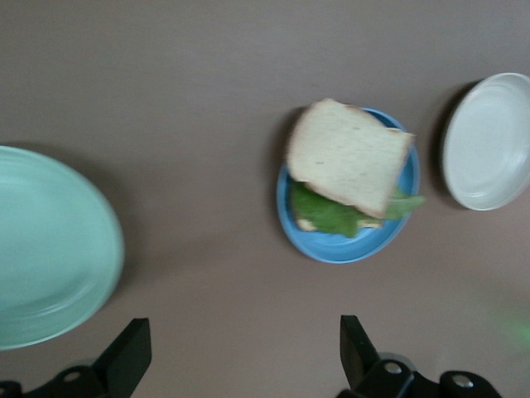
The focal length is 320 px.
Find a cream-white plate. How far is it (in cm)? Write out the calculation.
Pixel: (490, 141)
Opposite edges: (485, 79), (485, 210)
Size in the image = 210 - 79 = 131 px
Actual size ≈ 19.7 cm
Distance = focal length × actual size / size in the image = 320 × 19.7 / 131 = 48.1 cm
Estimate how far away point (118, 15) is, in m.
0.302
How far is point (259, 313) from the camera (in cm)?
43.2
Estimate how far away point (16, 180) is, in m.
0.296
